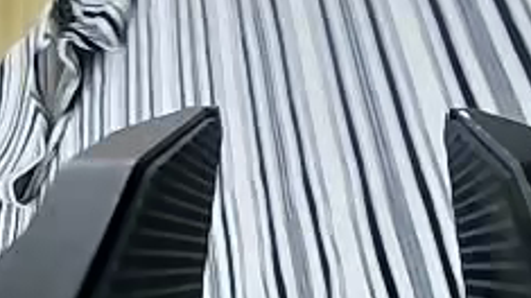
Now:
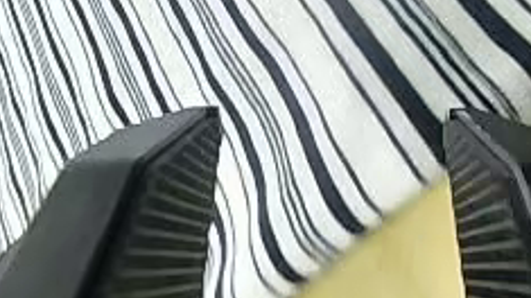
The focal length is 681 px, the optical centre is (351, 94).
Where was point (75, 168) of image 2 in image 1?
on the gripper
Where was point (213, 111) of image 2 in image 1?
on the gripper
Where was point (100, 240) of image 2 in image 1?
on the gripper
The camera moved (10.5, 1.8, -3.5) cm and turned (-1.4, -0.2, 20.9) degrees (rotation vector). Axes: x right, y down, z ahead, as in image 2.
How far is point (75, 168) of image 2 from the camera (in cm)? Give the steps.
Match in image 1: it moves with the camera, so can't triangulate
Depth ≈ 7.6 cm
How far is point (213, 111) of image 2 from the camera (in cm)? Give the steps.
Match in image 1: it moves with the camera, so can't triangulate
Depth ≈ 10.1 cm
